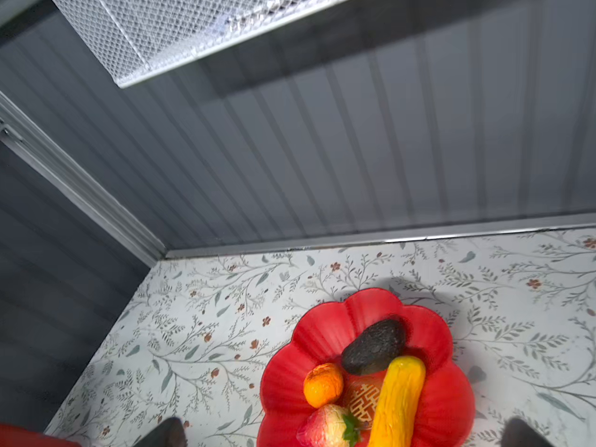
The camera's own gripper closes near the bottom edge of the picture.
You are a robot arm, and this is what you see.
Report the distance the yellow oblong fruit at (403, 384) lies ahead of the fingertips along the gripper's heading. I'd say 0.192 meters.
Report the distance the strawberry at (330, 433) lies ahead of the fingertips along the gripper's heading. I'd say 0.162 meters.
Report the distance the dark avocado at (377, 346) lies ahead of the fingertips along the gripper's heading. I'd say 0.234 meters.
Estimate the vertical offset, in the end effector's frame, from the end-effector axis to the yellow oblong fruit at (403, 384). Shift 0.193 meters down.
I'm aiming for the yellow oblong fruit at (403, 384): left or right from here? Pretty sure it's right.
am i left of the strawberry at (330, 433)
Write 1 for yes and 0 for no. 0
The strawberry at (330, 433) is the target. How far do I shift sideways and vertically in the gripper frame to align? To line the gripper up with the strawberry at (330, 433) in its own frame, it should move 0.012 meters left and 0.227 meters down.
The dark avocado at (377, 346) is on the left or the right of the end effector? Right, no doubt.
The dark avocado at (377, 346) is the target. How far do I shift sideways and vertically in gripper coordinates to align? The gripper should go 0.044 meters right and 0.179 meters down.
